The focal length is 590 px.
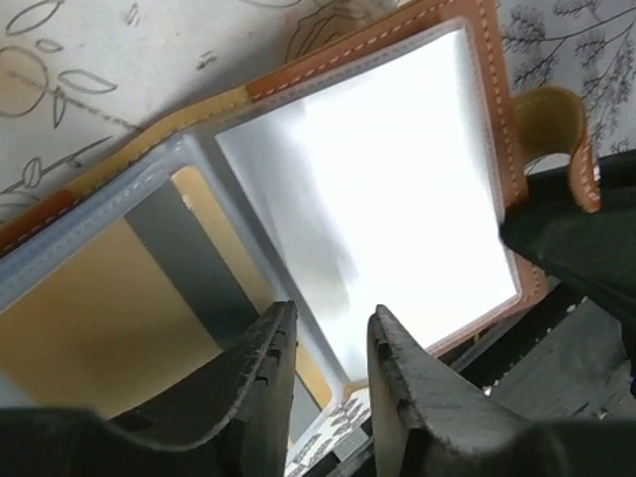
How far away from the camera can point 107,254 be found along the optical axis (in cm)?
11.7

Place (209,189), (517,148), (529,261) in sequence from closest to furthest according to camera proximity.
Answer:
1. (209,189)
2. (517,148)
3. (529,261)

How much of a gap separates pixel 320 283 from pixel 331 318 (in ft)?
0.044

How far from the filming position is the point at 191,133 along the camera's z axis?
0.125 m

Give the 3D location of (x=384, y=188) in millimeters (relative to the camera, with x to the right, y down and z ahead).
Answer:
(17, -12, 146)

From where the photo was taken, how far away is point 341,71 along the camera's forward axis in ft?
0.424

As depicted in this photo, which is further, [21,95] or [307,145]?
[307,145]

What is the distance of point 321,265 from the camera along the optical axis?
0.152 meters

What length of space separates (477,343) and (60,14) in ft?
0.611

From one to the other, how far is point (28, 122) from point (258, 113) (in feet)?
0.147

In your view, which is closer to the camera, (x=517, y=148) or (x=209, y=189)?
(x=209, y=189)

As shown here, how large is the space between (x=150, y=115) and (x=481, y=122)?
7.8cm

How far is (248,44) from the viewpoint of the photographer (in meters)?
0.135

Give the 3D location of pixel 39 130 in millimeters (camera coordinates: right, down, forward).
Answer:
(-54, -21, 116)

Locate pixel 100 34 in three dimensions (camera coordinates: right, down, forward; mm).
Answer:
(-43, -40, 117)

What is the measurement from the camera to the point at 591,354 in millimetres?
274

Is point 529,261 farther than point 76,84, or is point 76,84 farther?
point 529,261

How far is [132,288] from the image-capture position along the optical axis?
122mm

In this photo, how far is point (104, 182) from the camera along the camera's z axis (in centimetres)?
12.3

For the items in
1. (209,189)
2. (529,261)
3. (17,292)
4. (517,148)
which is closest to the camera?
(17,292)

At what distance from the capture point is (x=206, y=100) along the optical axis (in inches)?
5.12

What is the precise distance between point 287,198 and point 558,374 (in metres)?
0.184

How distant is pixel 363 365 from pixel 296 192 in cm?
6.6
